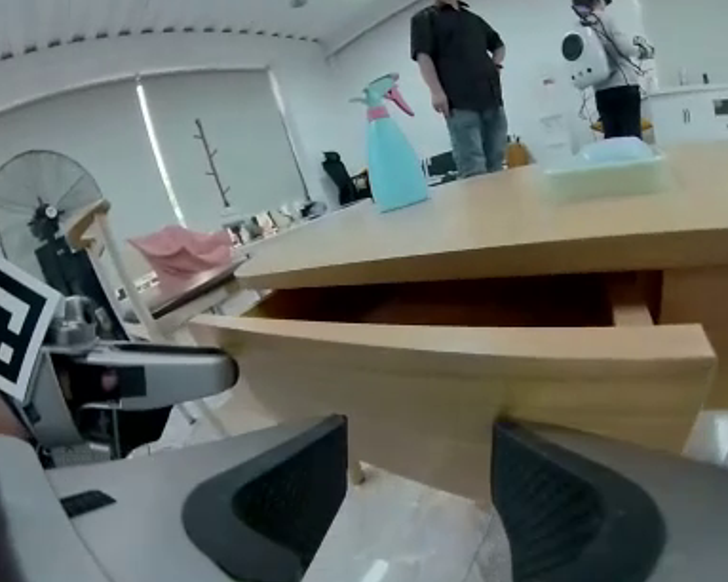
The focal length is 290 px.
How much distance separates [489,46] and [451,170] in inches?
85.50

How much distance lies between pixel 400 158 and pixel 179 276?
2.284 meters

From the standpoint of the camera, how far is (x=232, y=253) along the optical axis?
2.526 metres

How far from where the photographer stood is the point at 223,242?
245.4 cm

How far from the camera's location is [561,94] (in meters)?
2.083

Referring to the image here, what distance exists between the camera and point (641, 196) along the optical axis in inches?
4.14

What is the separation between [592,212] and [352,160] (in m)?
4.414

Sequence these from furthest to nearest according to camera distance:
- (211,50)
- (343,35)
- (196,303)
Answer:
(343,35), (211,50), (196,303)

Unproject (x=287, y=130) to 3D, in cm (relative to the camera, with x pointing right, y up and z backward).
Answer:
(-105.1, 205.1, -343.3)

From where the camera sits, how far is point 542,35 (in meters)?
1.906

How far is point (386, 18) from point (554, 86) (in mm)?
2289

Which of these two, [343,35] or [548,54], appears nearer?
[548,54]

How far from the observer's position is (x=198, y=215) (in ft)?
9.297

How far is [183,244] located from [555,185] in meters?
2.870

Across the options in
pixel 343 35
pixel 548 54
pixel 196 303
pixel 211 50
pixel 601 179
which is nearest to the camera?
pixel 601 179

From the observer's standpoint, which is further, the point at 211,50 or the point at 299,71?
the point at 299,71

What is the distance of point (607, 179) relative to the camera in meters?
0.119

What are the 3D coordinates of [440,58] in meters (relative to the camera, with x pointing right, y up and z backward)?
(0.330, 1.172, -1.143)

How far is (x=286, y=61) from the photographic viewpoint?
313.7 centimetres

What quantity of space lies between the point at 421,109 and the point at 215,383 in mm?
3920

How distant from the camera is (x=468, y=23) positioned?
41.12 inches

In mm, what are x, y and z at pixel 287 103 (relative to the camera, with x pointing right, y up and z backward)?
(-1053, 2345, -3264)

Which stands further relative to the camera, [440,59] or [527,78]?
[527,78]
